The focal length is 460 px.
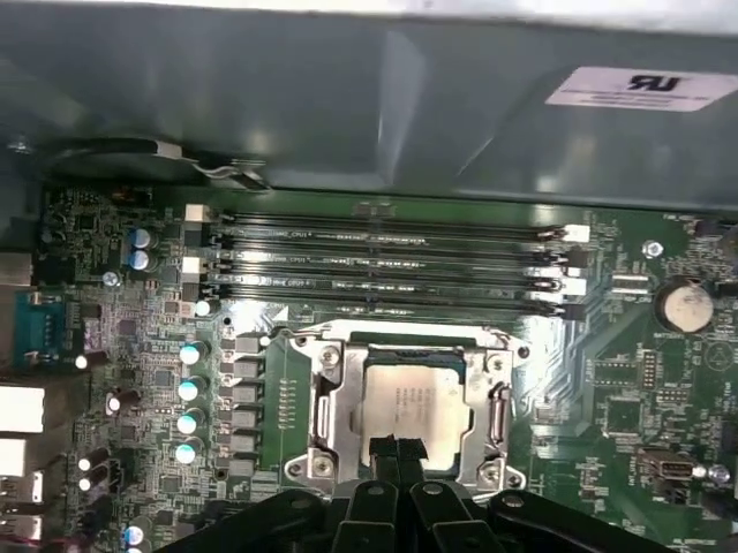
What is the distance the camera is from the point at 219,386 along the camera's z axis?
197mm

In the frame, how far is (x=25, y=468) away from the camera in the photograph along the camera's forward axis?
0.171 meters

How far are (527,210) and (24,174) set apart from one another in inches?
7.35

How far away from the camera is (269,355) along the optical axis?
19.7 cm

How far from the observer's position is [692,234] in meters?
0.195

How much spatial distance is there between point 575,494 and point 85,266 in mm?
236

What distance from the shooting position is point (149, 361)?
197 mm

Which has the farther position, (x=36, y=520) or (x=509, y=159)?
(x=36, y=520)

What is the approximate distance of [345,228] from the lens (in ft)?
0.638

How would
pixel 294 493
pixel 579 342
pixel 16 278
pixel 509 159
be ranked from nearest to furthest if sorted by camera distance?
pixel 294 493 < pixel 509 159 < pixel 16 278 < pixel 579 342

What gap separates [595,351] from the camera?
0.196 metres

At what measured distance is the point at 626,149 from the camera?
0.120 m

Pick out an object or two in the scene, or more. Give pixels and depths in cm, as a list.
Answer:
- round coin battery (688, 304): 18.9 cm
- cpu (415, 403): 18.9 cm

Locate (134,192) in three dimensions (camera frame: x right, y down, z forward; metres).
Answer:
(-0.101, -0.038, 0.195)

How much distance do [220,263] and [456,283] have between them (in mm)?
98

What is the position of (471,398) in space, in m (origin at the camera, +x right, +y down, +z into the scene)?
(0.042, 0.048, 0.189)

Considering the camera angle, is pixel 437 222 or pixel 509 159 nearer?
pixel 509 159

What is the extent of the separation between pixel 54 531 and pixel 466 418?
17.9cm
